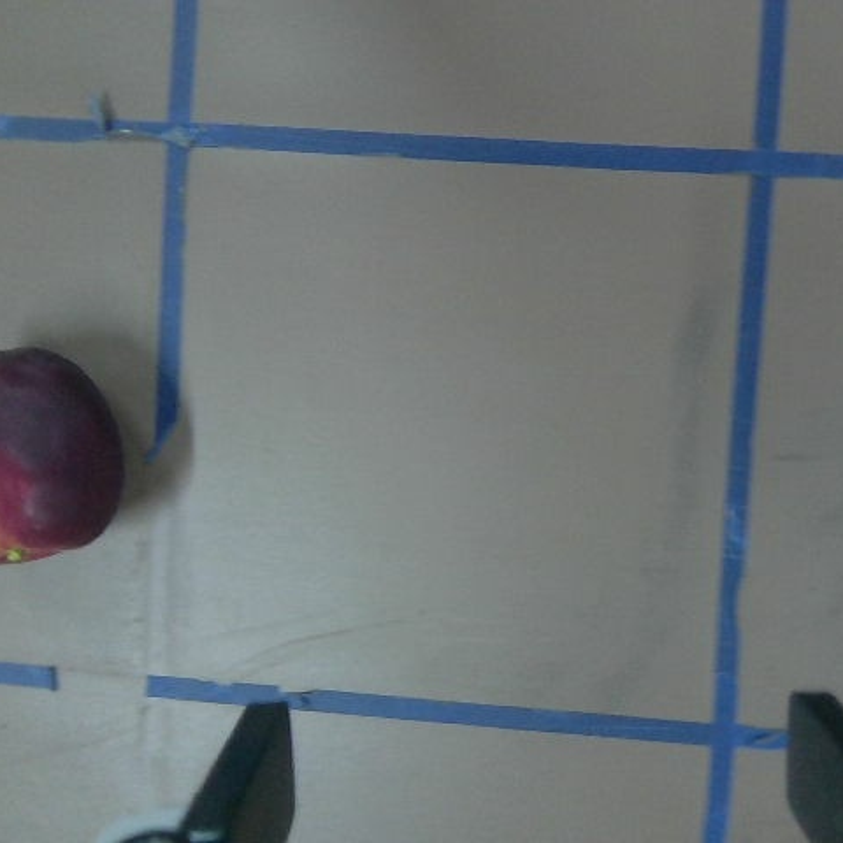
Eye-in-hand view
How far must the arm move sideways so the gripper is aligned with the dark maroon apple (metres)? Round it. I'd say 0.18 metres to the left.
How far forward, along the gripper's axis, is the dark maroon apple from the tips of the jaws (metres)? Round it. Roughly 0.14 metres.
